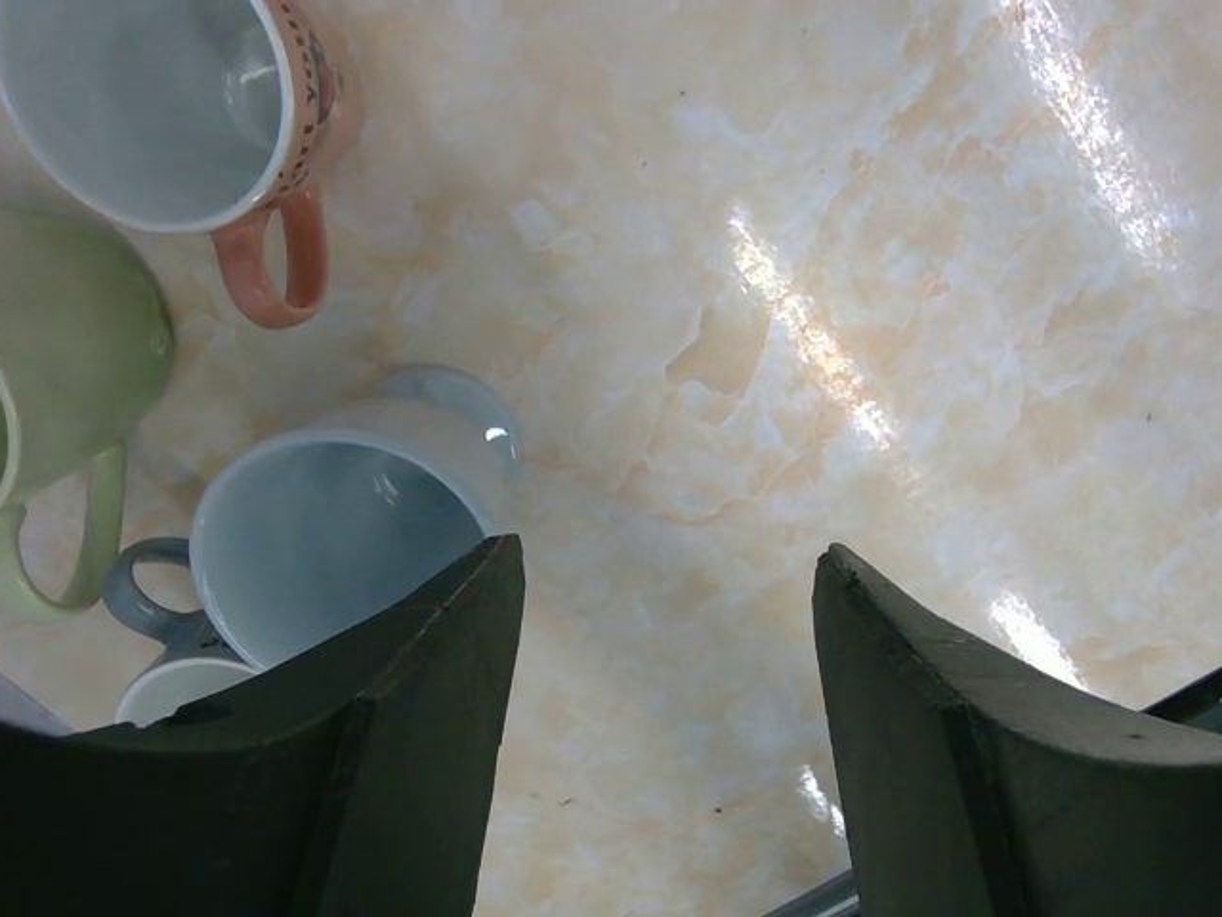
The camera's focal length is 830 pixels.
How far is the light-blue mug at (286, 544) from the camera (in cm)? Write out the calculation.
Real size ~ 14.0 cm
Edges: (131, 629), (514, 422)
Size in the image = sqrt((514 - 131)**2 + (629 - 422)**2) = 435 px
Distance = focal length * real size / size in the image = 830 * 14.0 / 435 = 26.7 cm
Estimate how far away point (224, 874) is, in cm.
5.6
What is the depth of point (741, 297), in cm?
29.1
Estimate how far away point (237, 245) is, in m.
0.213
